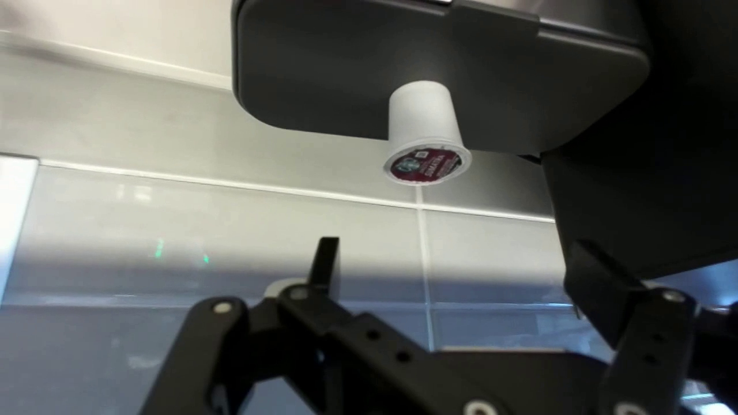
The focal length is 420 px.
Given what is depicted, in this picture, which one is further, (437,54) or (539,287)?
(539,287)

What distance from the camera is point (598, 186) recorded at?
308 millimetres

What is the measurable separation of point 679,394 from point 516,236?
0.43m

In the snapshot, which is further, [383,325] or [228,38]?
[228,38]

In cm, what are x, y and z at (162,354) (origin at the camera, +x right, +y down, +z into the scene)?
(-15.6, 10.7, 31.3)

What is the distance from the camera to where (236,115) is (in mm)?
407

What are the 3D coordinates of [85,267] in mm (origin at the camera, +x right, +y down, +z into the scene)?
(-214, 43, 314)

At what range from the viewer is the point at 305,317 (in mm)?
104

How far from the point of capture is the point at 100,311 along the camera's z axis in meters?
0.31

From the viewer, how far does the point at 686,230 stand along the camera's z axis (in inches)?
9.76

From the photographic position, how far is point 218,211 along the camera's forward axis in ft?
1.21

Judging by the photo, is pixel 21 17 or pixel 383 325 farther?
pixel 21 17

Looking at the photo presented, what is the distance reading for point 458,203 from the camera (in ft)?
1.55

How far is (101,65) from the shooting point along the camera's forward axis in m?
0.37

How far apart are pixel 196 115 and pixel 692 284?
40.7 centimetres

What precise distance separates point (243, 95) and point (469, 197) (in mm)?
300

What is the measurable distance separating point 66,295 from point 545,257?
45.7 centimetres

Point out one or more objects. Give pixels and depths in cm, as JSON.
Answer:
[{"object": "dark panel", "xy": [663, 143], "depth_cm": 26.2}]
